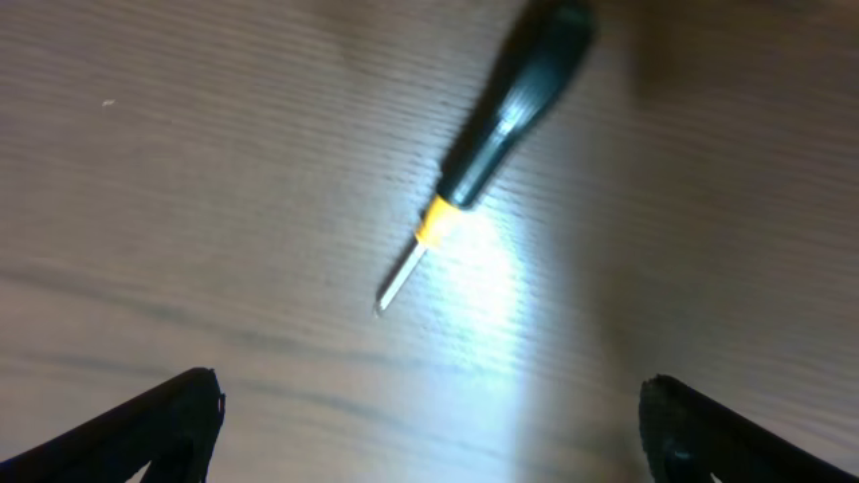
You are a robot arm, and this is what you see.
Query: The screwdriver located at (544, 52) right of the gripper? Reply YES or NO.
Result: YES
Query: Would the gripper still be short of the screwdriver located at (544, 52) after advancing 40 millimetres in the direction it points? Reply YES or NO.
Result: YES
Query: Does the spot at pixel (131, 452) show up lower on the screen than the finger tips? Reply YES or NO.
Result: YES
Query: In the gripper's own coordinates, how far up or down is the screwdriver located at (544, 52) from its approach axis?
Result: up 66 millimetres
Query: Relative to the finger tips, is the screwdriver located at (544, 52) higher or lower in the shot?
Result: higher
